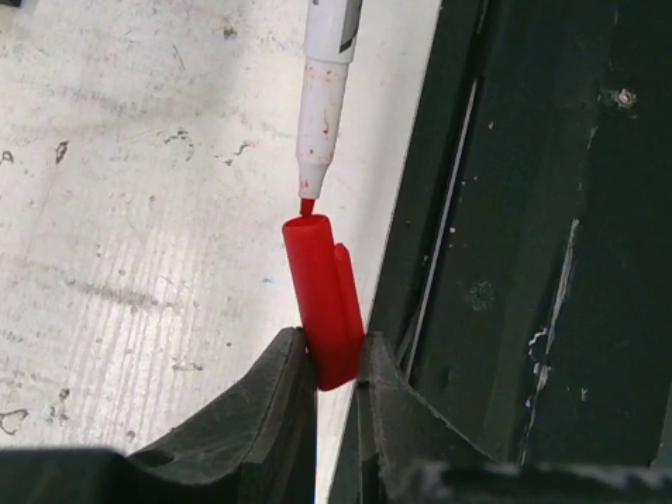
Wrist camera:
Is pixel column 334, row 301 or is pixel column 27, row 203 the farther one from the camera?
In this photo, of pixel column 334, row 301 and pixel column 27, row 203, the more distant one is pixel column 27, row 203.
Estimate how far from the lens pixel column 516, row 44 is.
From where the picture was taken, pixel column 516, row 44 is about 31.5cm away.
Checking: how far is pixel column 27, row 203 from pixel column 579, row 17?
The Euclidean distance from pixel column 27, row 203 to pixel column 579, row 17 measures 28.9cm.
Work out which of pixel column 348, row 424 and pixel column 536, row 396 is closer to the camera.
Of pixel column 536, row 396 and pixel column 348, row 424, the one nearer the lens is pixel column 348, row 424.
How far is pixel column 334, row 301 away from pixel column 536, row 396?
Pixel column 334, row 301 and pixel column 536, row 396 sit about 19.8cm from each other.
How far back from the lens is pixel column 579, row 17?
Seen from the camera, pixel column 579, row 17 lies at a depth of 31.9cm.
